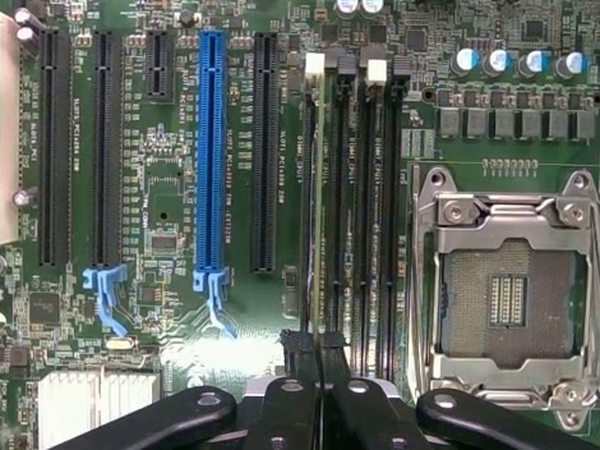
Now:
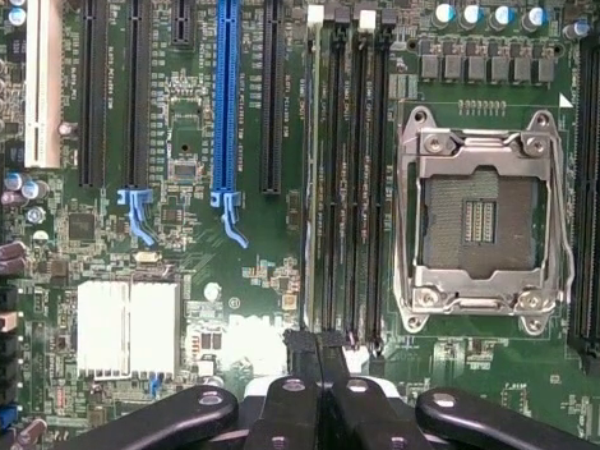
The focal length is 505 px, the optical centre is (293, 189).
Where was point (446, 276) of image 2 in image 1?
[468, 366]
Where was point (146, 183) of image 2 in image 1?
[118, 258]
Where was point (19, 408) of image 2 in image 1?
out of view
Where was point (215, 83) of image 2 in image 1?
[197, 141]
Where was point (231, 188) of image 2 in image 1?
[217, 266]
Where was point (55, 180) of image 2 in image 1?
[13, 254]
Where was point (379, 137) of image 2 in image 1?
[391, 203]
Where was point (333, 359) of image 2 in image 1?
on the gripper
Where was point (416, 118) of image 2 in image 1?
[434, 180]
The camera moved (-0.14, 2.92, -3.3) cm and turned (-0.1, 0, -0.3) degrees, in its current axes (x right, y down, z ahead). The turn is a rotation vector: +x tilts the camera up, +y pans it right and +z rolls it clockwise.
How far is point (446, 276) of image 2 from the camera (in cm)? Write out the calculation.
In image 1: (468, 366)
Lens distortion: small
With the camera's turn undone = (468, 366) rotated by (0.1, 0, 0.3) degrees = (467, 366)
Shift in y = 366 - 276 = 90 px
Pixels from centre = 366 - 189 = 177 px
Depth = (focal length × move down - pixels from centre × move ahead) / shift = (505 × 2.92 - 177 × (-3.3)) / 90 = (1474.6 - (-584.1)) / 90 = 2058.7 / 90 = 22.9 cm
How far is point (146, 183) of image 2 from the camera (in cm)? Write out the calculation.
In image 1: (118, 258)
Lens distortion: small
With the camera's turn undone = (118, 258) rotated by (0.1, 0, 0.3) degrees = (118, 256)
Shift in y = 256 - 183 = 73 px
Pixels from centre = 256 - 189 = 67 px
Depth = (focal length × move down - pixels from centre × move ahead) / shift = (505 × 2.92 - 67 × (-3.3)) / 73 = (1474.6 - (-221.1)) / 73 = 1695.7 / 73 = 23.2 cm
